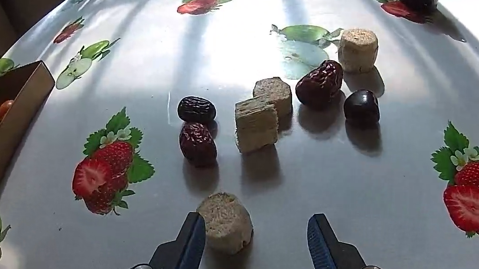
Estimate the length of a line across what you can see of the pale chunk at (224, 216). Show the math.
Actual span ~ 3.3 cm
Edge pixels: (217, 193), (235, 254)
Apparent span = sqrt((235 - 217)**2 + (254 - 193)**2) = 64 px
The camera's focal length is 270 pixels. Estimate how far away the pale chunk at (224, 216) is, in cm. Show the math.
Distance from the camera = focal length * actual span / apparent span = 270 * 3.3 / 64 = 13.9 cm
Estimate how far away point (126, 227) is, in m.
0.155
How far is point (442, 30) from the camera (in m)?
0.246
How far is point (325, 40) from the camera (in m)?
0.244
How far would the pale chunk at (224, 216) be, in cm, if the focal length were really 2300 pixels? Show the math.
Distance from the camera = focal length * actual span / apparent span = 2300 * 3.3 / 64 = 118.6 cm
